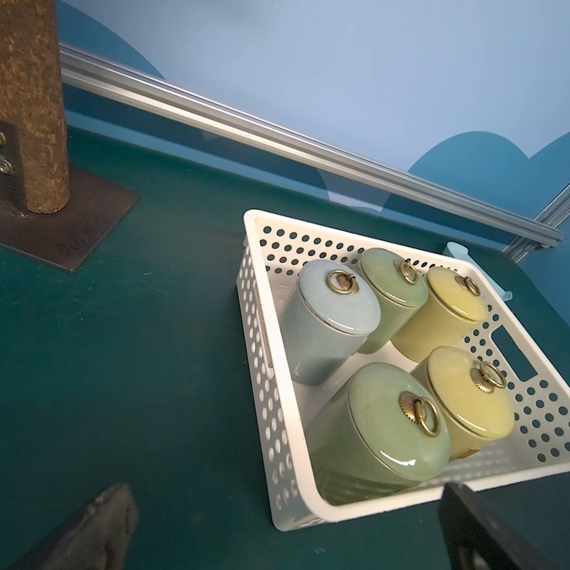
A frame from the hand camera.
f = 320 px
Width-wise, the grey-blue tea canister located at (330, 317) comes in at 6.9 cm.
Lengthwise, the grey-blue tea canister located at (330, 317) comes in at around 10.5 cm.
